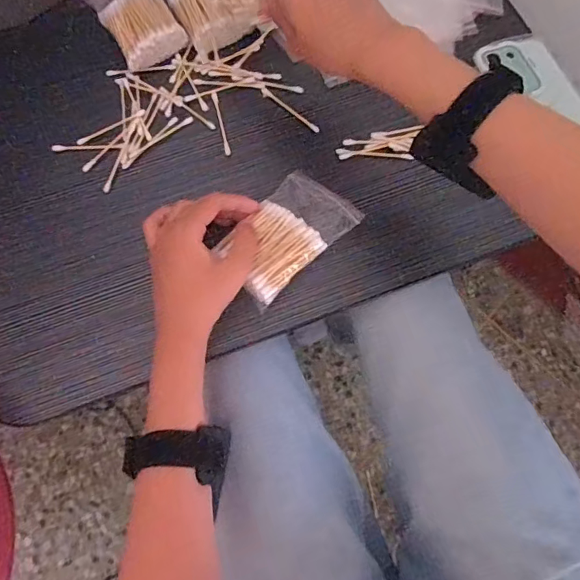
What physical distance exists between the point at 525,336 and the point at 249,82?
2.278 feet

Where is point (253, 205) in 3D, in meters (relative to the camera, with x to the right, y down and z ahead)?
(-0.031, -0.070, 0.397)

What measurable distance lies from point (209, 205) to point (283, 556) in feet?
0.907

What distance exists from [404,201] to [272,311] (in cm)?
14.7

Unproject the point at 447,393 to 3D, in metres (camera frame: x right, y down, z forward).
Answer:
(0.127, 0.082, 0.420)

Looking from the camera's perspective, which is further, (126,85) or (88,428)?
(88,428)

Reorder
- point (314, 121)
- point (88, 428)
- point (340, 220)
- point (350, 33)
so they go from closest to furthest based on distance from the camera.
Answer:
point (350, 33) < point (340, 220) < point (314, 121) < point (88, 428)

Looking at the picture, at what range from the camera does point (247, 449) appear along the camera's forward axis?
40.6 centimetres

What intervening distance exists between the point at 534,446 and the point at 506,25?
1.337 ft

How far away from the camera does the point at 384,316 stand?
435 millimetres

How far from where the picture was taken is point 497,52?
18.43 inches

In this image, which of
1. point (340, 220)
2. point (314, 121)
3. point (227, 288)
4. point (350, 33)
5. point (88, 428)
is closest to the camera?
point (350, 33)

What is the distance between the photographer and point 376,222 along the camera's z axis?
16.75 inches

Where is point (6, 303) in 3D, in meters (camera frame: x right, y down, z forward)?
(-0.250, 0.011, 0.417)

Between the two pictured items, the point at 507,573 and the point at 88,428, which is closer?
the point at 507,573

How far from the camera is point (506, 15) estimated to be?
0.497 m

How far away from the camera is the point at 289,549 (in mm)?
398

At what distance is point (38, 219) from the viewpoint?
447 millimetres

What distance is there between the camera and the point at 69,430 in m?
0.826

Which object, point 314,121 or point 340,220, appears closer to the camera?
point 340,220

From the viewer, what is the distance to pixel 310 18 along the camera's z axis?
32.3cm

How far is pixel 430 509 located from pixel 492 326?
0.563 meters

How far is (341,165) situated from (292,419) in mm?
225
